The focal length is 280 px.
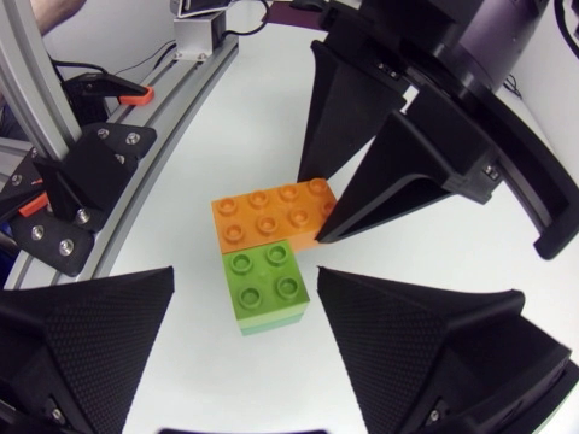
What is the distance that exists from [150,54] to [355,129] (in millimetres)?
1311

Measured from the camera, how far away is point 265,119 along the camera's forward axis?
325mm

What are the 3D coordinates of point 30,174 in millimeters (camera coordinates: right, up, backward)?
(-255, 40, -180)

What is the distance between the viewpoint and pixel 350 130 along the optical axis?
133mm

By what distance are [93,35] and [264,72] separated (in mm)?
1076

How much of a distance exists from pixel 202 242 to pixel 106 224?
84mm

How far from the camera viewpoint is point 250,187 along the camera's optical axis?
268 millimetres

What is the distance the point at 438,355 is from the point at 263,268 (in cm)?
8.3

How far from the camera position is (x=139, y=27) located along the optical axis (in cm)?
86.2

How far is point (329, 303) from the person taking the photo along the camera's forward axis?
114mm

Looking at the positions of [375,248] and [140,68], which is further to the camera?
[140,68]

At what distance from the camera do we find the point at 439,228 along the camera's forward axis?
27.6cm

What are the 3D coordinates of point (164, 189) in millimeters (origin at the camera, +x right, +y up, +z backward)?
(-123, 26, -251)

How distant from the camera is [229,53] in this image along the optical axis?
37.9cm

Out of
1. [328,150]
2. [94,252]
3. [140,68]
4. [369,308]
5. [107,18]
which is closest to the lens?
[369,308]

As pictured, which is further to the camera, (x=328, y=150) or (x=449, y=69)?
(x=328, y=150)

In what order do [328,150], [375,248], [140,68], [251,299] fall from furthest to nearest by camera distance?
[140,68] > [375,248] > [328,150] > [251,299]

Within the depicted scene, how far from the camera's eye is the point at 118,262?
205mm

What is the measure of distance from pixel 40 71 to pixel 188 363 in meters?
0.227

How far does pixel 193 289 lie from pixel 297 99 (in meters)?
0.282

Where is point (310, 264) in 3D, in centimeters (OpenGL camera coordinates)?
(1.9, -4.1, -23.5)

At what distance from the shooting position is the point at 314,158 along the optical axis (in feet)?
0.459

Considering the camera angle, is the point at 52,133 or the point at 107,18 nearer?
the point at 52,133
